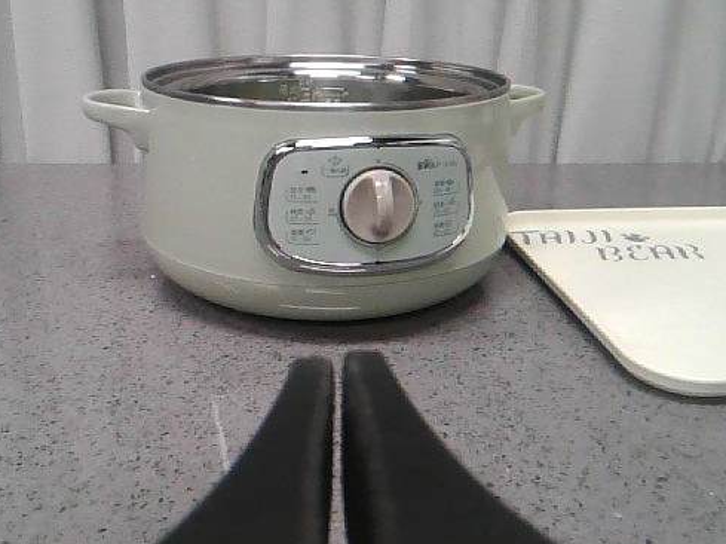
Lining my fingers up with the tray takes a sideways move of 0.24m to the right.
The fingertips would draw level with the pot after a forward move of 0.26m.
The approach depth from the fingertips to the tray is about 0.32m.
